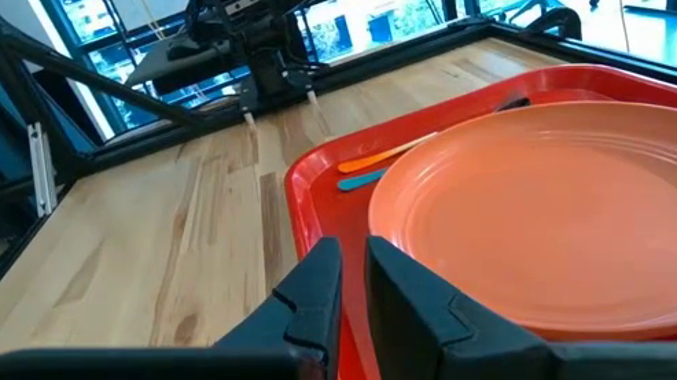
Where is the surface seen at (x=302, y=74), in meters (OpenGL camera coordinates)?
(-0.061, 0.194, -0.742)

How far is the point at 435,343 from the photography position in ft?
0.206

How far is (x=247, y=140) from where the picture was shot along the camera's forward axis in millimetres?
650

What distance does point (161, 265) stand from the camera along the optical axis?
0.426m

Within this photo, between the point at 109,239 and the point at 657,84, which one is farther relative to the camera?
the point at 109,239

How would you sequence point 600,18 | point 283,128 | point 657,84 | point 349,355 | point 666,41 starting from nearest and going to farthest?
point 349,355
point 657,84
point 283,128
point 666,41
point 600,18

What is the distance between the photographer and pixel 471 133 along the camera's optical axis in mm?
417

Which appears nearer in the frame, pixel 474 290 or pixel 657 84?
pixel 474 290

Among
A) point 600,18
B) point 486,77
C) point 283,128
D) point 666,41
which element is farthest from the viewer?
point 600,18

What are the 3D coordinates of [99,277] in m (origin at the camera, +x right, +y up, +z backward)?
(-0.242, -0.089, -0.438)

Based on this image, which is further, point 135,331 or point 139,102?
point 139,102

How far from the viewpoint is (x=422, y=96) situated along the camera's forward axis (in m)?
0.605

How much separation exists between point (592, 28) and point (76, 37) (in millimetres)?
3517

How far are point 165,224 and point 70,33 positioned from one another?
3125 mm

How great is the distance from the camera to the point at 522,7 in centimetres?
329.4

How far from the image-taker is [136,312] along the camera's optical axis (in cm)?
37.4

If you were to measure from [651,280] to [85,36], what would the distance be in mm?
3486

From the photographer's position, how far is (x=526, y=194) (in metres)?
0.356

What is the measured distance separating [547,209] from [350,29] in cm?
299.0

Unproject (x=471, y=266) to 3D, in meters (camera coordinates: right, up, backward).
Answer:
(0.088, -0.051, -0.305)

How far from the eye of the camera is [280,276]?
0.364 meters

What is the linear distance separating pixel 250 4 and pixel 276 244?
0.290 metres

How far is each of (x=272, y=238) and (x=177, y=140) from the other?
1.294 feet
